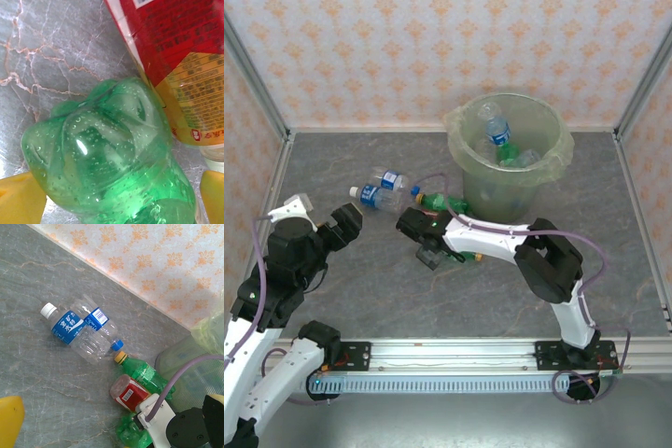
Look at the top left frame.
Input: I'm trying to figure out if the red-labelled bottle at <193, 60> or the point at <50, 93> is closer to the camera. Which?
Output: the red-labelled bottle at <193, 60>
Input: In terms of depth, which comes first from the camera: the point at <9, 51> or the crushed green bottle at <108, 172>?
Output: the crushed green bottle at <108, 172>
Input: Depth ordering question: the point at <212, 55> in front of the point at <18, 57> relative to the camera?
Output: yep
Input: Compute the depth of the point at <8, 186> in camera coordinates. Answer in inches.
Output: 3.0 inches
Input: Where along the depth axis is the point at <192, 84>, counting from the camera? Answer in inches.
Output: 2.9 inches
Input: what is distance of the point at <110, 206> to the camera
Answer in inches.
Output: 2.8 inches
